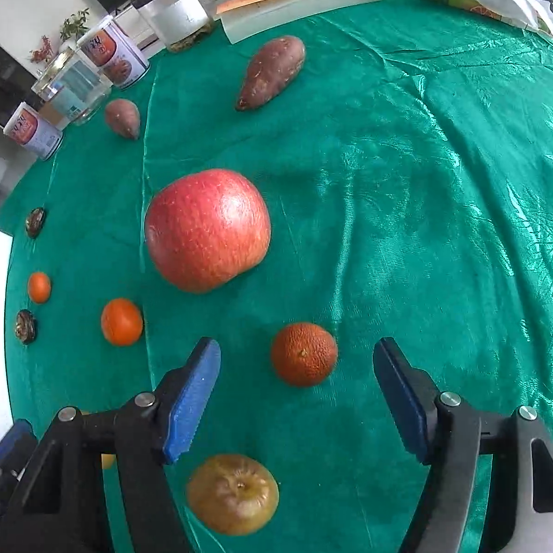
Is the rough fruit seen at 303,354 too wide for the robot's fingers, which open to 0.05 metres? (yes/no)

No.

In the image, should the apple move up or down to reach the rough fruit seen at 303,354?

Down.

To bring the rough fruit seen at 303,354 to the bench cloth seen at 452,172, should the robot move it toward the left or the right side of the image?

Right.

